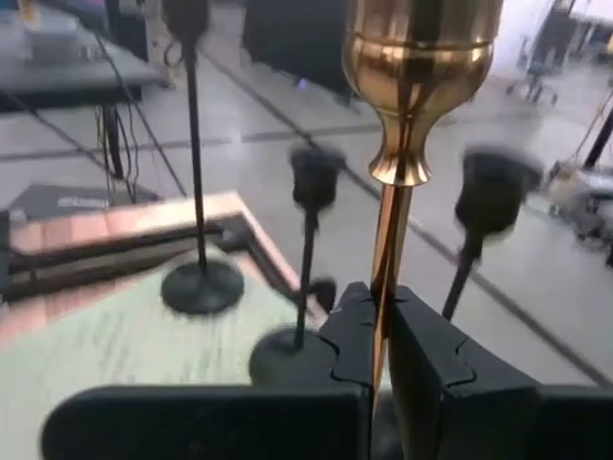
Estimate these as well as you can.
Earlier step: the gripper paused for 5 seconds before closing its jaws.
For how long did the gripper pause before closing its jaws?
5 seconds
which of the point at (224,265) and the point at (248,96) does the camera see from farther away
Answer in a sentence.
The more distant is the point at (248,96).
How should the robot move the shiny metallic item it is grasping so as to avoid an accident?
It should keep a steady grip and move slowly so that the item does not strike the nearby black stands.
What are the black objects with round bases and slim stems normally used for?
Holding candles
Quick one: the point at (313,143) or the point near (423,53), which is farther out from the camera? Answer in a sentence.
The point at (313,143) is the farther one.
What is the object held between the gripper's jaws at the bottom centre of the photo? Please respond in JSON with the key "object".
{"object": "gold candlestick holder"}
